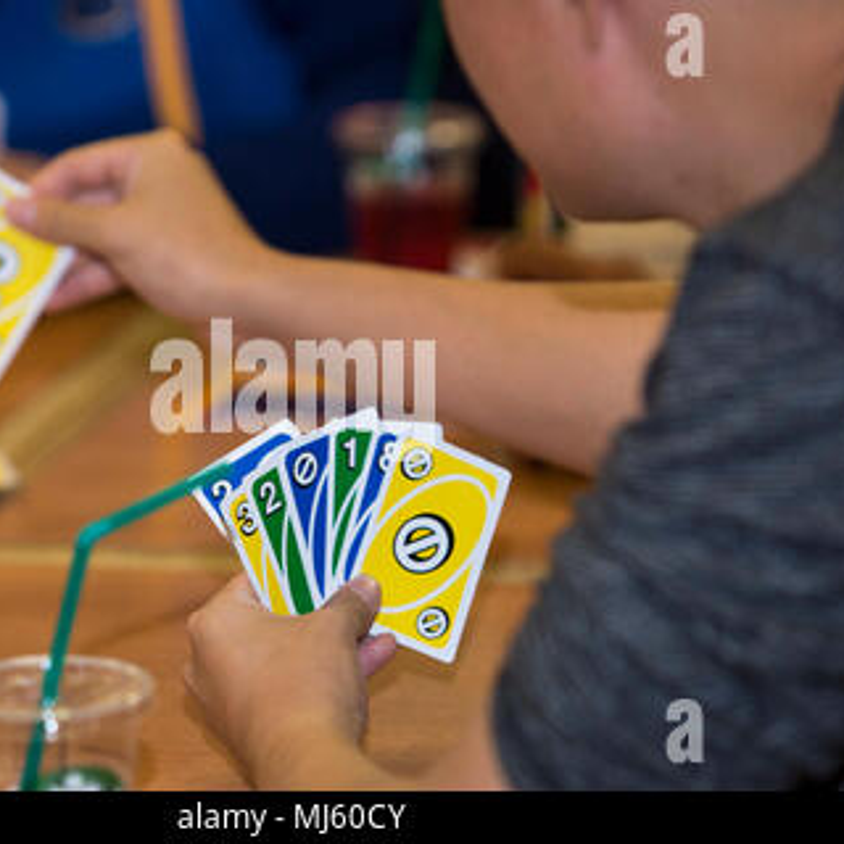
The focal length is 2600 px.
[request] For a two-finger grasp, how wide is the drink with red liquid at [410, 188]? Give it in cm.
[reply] around 9.0 centimetres
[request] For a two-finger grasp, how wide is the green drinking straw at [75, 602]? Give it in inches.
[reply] around 0.2 inches
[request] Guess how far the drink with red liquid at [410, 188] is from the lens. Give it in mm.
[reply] around 1847 millimetres
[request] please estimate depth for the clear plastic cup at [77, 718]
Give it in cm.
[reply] around 102.1 centimetres
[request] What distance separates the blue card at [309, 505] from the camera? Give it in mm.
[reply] around 1051 millimetres
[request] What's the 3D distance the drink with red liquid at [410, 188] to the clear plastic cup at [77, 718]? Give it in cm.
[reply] around 88.9 centimetres
